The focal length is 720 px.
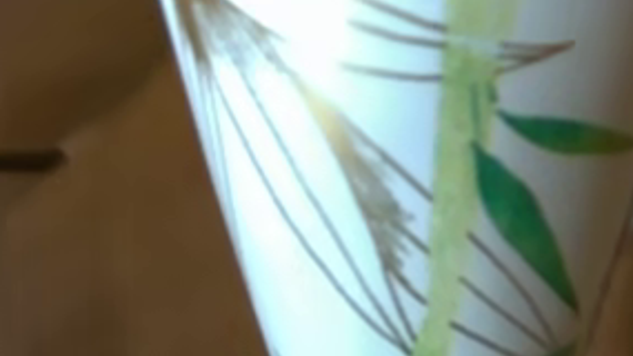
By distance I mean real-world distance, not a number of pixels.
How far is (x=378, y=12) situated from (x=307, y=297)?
2.1 centimetres

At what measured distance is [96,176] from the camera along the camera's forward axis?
1.803 ft

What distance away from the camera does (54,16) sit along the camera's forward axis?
408 mm

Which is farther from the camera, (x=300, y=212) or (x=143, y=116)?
(x=143, y=116)

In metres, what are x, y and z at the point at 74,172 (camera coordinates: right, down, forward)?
(-0.184, -0.004, 0.593)

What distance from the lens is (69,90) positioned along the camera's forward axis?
0.505 meters

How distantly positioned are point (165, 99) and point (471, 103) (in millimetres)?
412

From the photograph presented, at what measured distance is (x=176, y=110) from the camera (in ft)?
1.423

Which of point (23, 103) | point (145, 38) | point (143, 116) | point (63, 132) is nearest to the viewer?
point (145, 38)

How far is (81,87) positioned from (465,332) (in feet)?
1.590

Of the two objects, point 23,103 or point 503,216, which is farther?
point 23,103

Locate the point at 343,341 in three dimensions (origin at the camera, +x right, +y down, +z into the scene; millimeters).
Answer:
(2, 12, 53)

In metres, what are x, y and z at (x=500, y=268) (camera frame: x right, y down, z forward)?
(0.013, 0.006, 0.050)

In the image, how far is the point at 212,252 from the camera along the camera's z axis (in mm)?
403

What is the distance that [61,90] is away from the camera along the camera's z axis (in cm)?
50.4

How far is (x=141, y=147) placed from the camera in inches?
18.91

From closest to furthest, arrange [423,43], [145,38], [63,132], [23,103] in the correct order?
1. [423,43]
2. [145,38]
3. [23,103]
4. [63,132]

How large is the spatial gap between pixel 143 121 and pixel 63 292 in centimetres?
21.9

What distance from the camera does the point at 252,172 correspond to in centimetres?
5.4

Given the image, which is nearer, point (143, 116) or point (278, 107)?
point (278, 107)

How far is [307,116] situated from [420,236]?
11mm

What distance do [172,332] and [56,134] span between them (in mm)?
219

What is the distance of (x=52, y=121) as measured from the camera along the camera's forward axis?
55.7 cm
